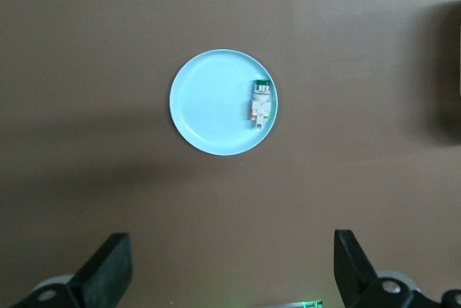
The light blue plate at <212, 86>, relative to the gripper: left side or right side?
left

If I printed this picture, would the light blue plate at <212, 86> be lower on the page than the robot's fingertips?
no

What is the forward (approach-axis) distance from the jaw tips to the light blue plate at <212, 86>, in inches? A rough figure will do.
17

